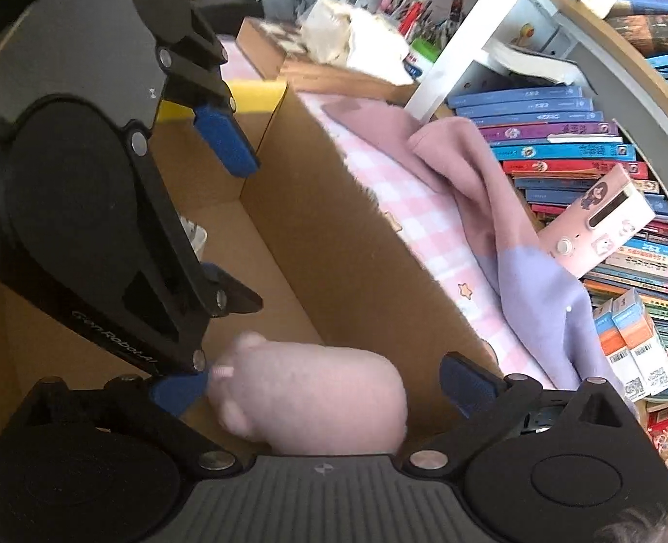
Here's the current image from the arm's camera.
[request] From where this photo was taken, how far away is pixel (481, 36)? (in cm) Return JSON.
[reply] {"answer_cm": 39.6}
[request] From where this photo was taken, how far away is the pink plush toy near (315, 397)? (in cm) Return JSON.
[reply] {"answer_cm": 16.3}
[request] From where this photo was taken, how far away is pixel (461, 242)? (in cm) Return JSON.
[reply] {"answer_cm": 41.4}
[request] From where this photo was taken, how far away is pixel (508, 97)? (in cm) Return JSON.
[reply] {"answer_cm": 47.1}
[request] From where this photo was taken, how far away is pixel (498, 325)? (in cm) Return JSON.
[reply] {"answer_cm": 36.4}
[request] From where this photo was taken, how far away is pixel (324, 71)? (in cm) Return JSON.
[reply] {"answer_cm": 43.1}
